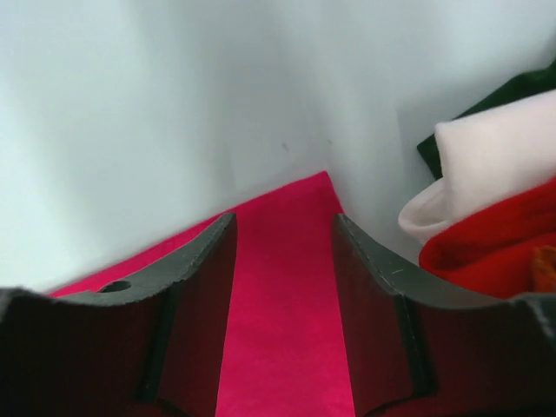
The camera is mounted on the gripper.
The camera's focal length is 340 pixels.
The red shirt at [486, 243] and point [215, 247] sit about 9.1 centimeters from each other.
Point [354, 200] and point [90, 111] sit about 13.6 centimeters from each other.
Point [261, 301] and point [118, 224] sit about 8.4 centimeters from each other.
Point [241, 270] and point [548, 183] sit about 13.0 centimeters from each other.
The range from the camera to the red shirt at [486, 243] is 10.9 centimeters.
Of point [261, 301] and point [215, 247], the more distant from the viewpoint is point [261, 301].
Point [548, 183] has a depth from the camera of 10.0 centimeters.
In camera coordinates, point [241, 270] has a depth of 16.7 centimeters.
